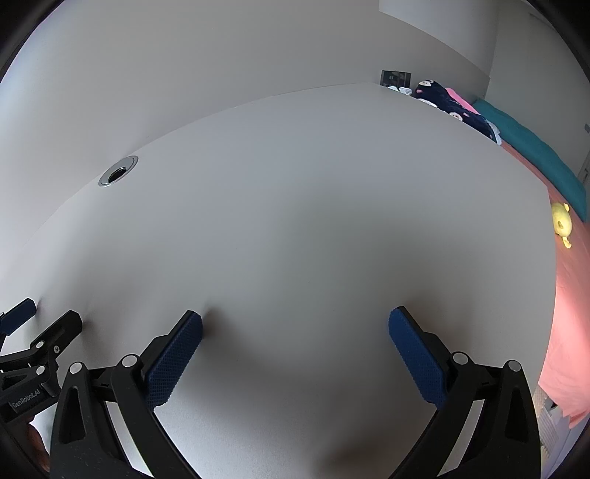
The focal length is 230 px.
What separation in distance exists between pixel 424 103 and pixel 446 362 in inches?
20.67

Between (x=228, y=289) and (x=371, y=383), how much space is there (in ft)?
0.318

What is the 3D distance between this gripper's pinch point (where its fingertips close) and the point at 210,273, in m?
0.059

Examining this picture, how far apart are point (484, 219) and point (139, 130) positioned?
43.4 cm

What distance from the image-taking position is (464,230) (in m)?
0.152

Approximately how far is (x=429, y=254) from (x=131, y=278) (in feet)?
0.706

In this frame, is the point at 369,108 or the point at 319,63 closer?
the point at 369,108

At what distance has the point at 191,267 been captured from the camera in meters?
0.138

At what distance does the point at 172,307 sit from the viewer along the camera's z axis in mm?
121

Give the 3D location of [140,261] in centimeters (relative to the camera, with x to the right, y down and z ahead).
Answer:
(-11.6, 1.0, 14.0)

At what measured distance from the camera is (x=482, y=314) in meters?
0.110

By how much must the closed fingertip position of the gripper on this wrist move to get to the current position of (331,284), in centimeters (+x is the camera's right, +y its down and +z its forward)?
(2.0, -1.5, 0.2)

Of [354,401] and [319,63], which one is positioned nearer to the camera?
[354,401]

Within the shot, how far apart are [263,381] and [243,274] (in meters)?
0.065

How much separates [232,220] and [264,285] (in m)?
0.059

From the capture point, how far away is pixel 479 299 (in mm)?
117

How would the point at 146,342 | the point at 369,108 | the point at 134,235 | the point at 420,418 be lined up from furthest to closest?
the point at 369,108 > the point at 134,235 > the point at 146,342 > the point at 420,418

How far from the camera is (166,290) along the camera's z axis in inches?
5.01

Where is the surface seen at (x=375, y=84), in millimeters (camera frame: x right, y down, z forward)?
(197, -409, 426)

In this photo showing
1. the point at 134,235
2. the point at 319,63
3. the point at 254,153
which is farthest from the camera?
the point at 319,63

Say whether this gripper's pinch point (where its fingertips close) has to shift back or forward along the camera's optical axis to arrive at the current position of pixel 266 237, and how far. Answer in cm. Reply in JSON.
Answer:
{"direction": "forward", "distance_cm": 2.2}

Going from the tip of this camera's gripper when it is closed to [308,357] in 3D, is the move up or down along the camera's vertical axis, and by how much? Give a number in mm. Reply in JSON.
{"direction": "down", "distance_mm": 20}

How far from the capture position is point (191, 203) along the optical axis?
173 mm

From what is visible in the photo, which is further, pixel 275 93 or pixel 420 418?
pixel 275 93

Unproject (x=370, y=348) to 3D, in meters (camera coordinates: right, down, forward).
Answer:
(0.040, 0.053, 0.109)

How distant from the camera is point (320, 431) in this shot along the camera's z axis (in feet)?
0.275

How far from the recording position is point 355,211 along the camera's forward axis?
16.4cm
